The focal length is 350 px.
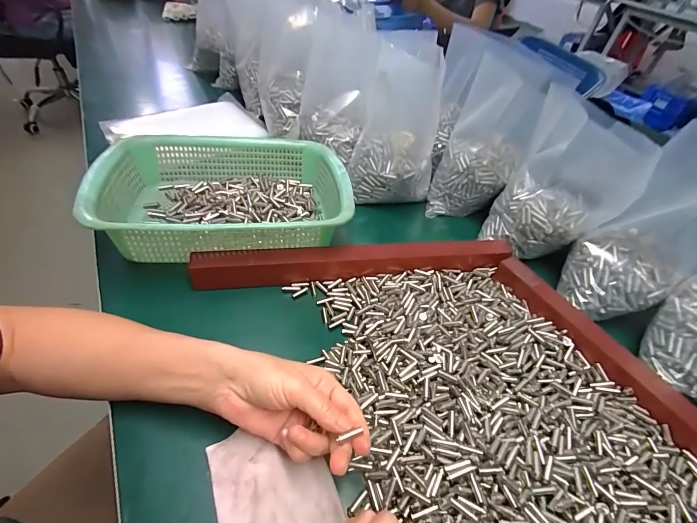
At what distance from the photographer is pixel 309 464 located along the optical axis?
11.18 inches

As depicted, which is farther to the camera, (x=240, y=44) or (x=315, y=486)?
(x=240, y=44)

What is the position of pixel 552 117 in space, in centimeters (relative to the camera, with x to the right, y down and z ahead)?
(25.3, -17.8, 42.9)

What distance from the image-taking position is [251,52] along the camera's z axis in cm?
69.8

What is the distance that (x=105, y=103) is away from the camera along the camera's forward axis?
728 millimetres

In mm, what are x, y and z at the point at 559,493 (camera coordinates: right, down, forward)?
(160, 176, 262)

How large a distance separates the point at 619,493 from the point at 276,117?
0.680 m

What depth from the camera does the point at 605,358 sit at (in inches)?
14.32

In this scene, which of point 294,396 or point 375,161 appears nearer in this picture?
point 294,396

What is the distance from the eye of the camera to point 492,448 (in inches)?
11.14

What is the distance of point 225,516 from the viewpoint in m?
0.251

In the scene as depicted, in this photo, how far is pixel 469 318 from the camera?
39.0 centimetres

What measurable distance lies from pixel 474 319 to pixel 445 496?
184 millimetres

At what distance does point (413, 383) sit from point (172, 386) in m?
0.207

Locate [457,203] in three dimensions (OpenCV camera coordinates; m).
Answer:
(0.171, -0.091, 0.545)

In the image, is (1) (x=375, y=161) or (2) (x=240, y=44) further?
(2) (x=240, y=44)

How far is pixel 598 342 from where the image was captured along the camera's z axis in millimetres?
375

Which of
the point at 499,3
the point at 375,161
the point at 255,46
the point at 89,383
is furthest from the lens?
the point at 499,3

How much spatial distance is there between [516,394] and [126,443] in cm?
35.4

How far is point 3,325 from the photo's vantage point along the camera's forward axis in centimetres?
27.6

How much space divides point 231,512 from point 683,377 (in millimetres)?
436

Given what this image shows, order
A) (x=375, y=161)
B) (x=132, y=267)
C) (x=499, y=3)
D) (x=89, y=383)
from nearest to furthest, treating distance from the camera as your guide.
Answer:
(x=89, y=383) → (x=132, y=267) → (x=375, y=161) → (x=499, y=3)

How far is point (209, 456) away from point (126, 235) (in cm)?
22.9
